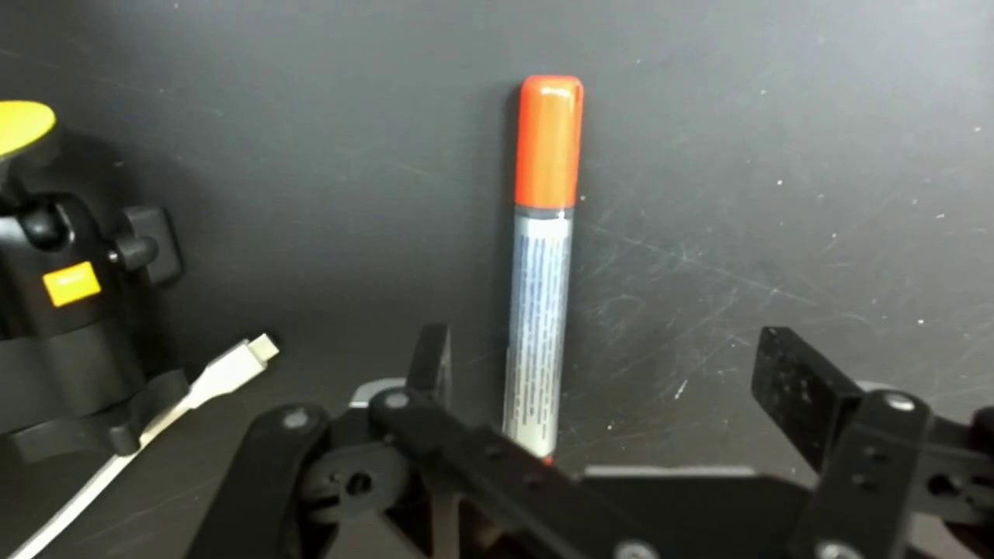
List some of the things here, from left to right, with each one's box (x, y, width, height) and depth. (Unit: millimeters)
- white USB cable: [9, 334, 270, 225]; 184 mm
- orange capped marker: [504, 76, 79, 383]; 155 mm

